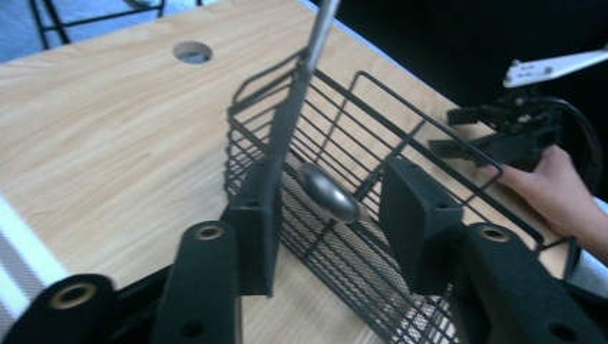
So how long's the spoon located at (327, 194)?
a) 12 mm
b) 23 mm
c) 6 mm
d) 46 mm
d
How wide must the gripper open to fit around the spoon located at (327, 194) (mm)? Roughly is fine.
16 mm
